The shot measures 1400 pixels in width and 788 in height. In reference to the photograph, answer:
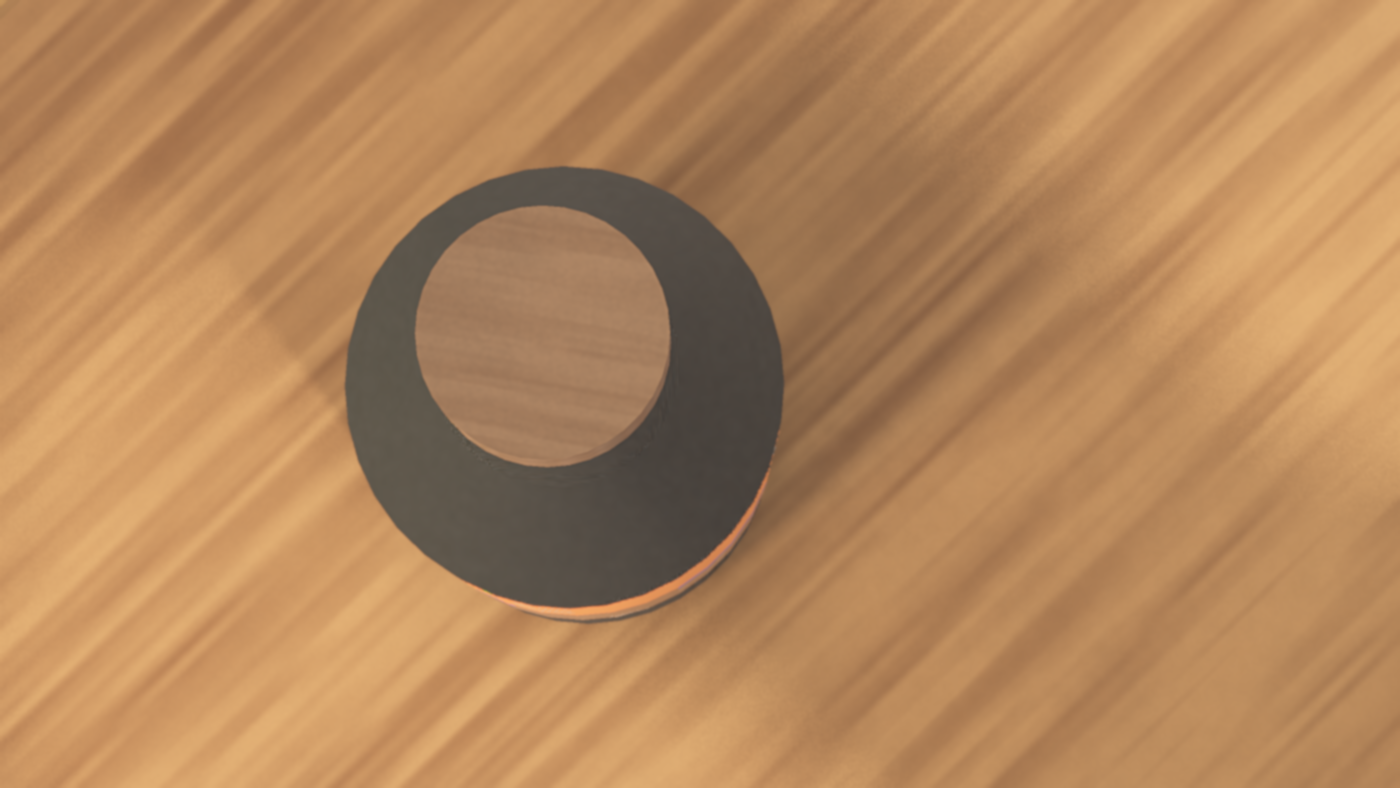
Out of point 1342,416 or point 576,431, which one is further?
point 1342,416

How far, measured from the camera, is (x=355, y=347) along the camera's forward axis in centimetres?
68.0

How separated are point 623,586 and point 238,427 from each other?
159 mm

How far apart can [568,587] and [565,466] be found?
62mm

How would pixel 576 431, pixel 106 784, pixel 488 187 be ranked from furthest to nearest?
pixel 106 784
pixel 488 187
pixel 576 431

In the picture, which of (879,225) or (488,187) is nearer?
(488,187)

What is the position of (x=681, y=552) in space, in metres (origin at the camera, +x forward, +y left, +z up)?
(0.676, 0.002, -0.021)

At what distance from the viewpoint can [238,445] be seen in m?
0.821

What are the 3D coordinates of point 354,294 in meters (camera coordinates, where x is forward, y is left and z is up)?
(0.822, 0.057, 0.016)

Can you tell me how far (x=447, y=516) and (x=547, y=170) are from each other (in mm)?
52

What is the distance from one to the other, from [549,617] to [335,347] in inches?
2.51

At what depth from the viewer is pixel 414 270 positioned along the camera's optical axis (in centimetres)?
66.8

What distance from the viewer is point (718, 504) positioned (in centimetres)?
67.3

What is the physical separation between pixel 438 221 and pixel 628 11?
155 millimetres

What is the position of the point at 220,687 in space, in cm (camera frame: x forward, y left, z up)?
(81.8, 7.8, -4.8)

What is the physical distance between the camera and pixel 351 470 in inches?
32.30

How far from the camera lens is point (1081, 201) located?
0.823m

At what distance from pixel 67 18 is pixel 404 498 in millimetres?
182

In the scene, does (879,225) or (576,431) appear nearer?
(576,431)

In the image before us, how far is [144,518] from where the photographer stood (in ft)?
2.690

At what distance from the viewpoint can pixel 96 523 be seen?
2.690 feet

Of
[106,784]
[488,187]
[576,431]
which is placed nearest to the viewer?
[576,431]

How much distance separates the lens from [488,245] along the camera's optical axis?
591 mm
